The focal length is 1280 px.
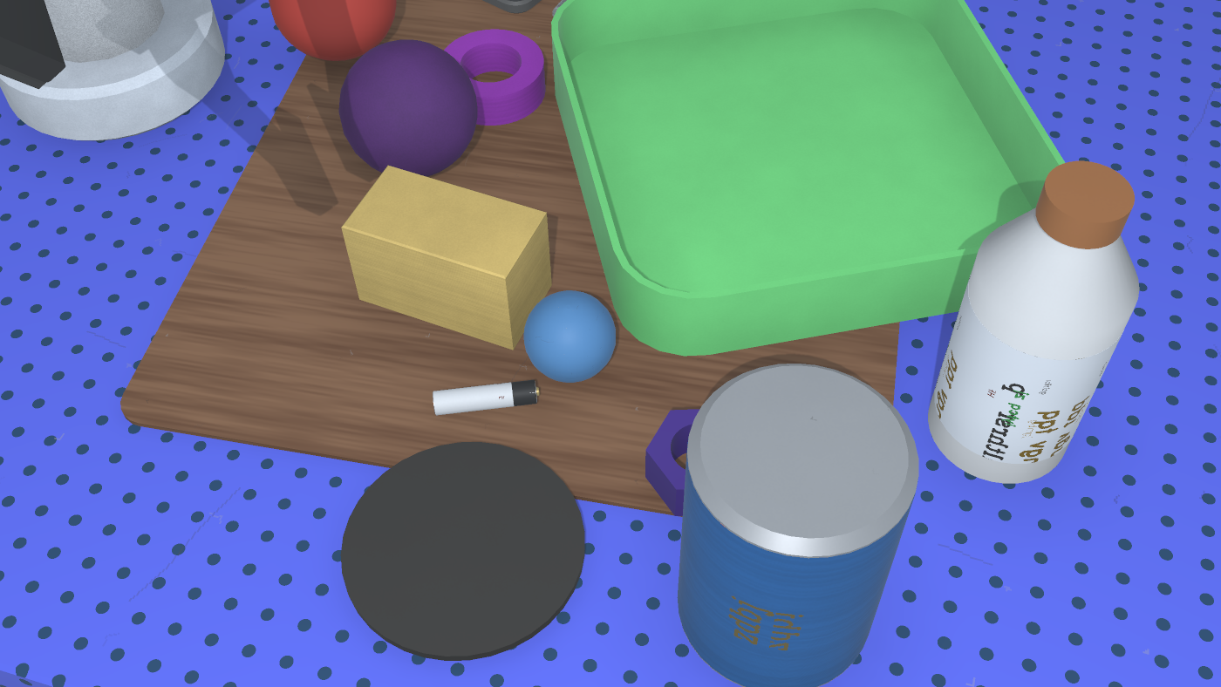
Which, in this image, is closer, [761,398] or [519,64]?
[761,398]

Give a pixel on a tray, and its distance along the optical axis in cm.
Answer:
(789,160), 64.5 cm

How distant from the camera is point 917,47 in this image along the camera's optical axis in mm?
699

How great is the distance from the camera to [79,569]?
511 mm

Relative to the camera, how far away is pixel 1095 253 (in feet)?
1.458

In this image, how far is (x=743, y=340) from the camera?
56.9 cm

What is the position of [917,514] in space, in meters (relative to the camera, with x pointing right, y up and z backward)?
(0.125, -0.070, -0.523)

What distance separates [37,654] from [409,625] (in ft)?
0.466

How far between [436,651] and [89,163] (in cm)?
33.9

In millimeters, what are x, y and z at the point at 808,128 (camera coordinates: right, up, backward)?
(102, 110, -659)

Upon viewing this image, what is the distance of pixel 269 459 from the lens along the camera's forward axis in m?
0.543

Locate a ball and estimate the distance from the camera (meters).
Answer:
(569, 336), 0.534 meters

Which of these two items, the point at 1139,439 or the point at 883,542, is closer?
the point at 883,542

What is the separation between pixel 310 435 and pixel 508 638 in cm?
13.2

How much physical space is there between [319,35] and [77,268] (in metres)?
0.170

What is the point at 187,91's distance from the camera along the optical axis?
0.669 meters

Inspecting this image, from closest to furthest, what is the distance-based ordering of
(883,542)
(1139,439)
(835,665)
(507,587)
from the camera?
(883,542)
(835,665)
(507,587)
(1139,439)

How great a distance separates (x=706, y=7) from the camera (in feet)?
2.290

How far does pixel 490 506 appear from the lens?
1.706 ft
